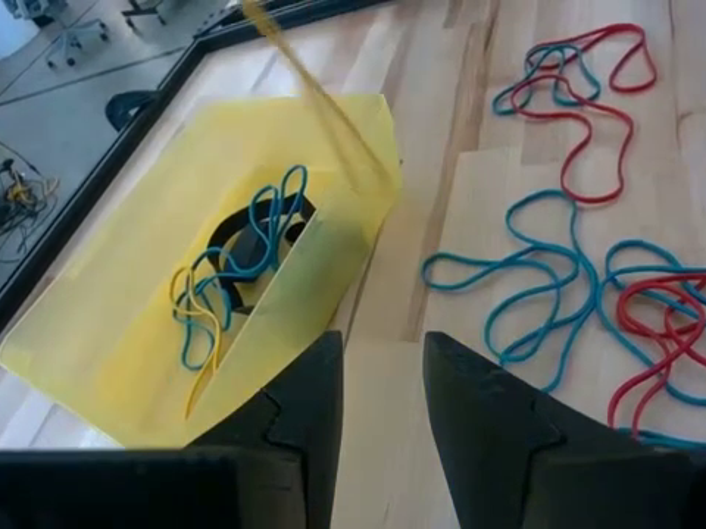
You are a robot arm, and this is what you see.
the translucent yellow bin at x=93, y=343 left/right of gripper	Left.
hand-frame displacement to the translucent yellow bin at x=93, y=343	19.8 cm to the left, 11.9 cm down, 21.9 cm forward.
